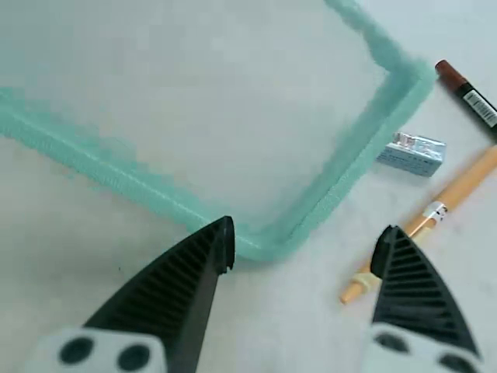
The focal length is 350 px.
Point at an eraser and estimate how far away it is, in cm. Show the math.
Location: (416, 155)
Edges: (407, 170), (416, 136)
Size in the image = sqrt((416 - 407)**2 + (170 - 136)**2) = 35 px
Real size ~ 1.9 cm
Depth = focal length * real size / size in the image = 350 * 1.9 / 35 = 19.0 cm
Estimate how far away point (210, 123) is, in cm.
21.6
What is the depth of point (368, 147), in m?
0.195
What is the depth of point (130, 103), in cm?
22.4
